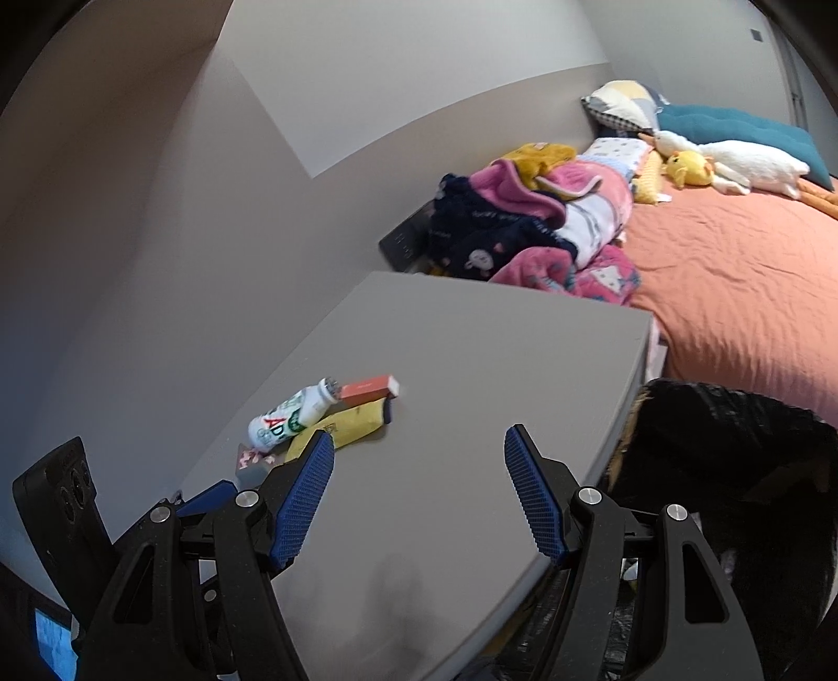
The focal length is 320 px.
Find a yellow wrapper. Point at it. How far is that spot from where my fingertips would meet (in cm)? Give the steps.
Where the fingertips would meet: at (422, 441), depth ≈ 12.9 cm
Yellow wrapper: at (347, 426), depth ≈ 31.9 cm
Ahead = object depth - fingertip depth = 31.9 - 12.9 = 19.0 cm
Right of the fingertips ≈ -7.6 cm
Down from the fingertips ≈ 4.0 cm
Straight-line distance = √(ahead² + right² + down²) = √(19.0² + (-7.6)² + 4.0²) = 20.9 cm
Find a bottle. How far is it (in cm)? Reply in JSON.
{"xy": [307, 407], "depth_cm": 35.2}
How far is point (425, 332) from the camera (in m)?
0.404
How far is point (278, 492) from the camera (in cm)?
8.0
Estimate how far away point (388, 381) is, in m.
0.343
